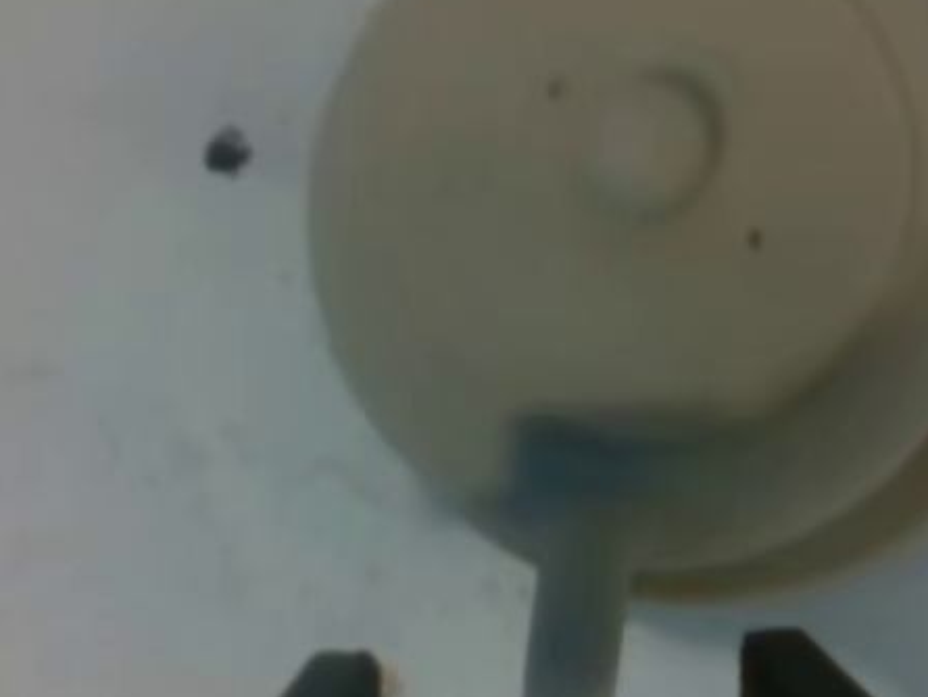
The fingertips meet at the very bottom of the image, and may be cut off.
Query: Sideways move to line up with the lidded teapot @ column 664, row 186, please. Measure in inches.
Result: Right: 0.6 in.
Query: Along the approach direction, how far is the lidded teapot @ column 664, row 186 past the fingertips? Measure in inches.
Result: 1.1 in.
